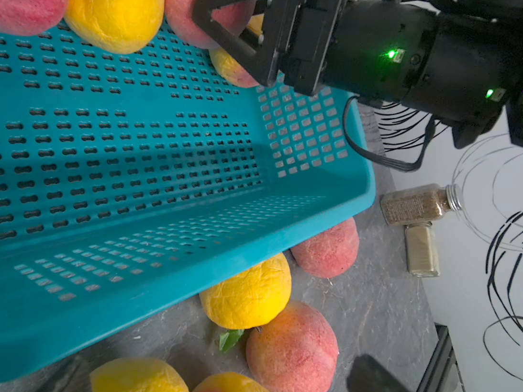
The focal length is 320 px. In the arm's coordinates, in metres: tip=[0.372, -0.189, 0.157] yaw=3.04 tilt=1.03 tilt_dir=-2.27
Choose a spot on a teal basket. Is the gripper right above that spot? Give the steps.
Teal basket: pixel (54, 183)
Where the gripper would land: (54, 334)
Offset right in the picture ≈ -0.014 m
Offset up in the picture ≈ 0.089 m
Picture right, in the arm's axes = (cos(yaw), sin(yaw)) = (cos(3.04), sin(3.04)) = (-0.995, 0.101)
Picture up, in the arm's axes = (-sin(yaw), cos(yaw)) = (-0.101, -0.995)
Move = offset right × picture right + offset up × picture up = -0.014 × (-0.995, 0.101) + 0.089 × (-0.101, -0.995) = (0.005, -0.090) m
Goal = tip + move = (0.372, -0.189) + (0.005, -0.090) = (0.377, -0.279) m
Length of the move = √(0.005² + (-0.090)²) = 0.090 m
Lined up (within 0.02 m)? 0.090 ≥ 0.02, so no
